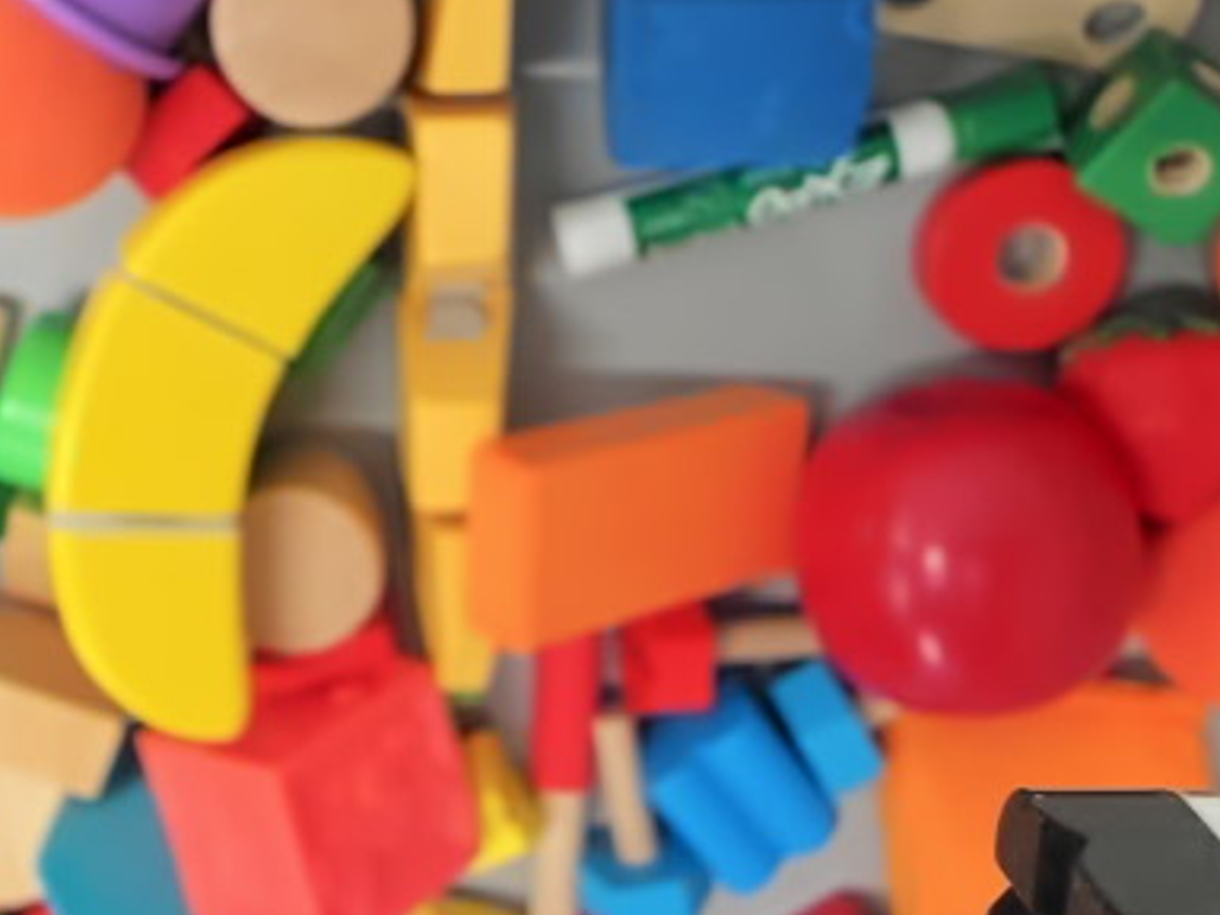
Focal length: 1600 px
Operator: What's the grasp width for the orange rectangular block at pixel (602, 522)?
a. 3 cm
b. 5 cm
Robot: b
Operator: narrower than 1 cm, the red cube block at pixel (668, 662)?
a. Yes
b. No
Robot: b
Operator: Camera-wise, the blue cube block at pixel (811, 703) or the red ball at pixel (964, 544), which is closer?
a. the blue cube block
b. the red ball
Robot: b
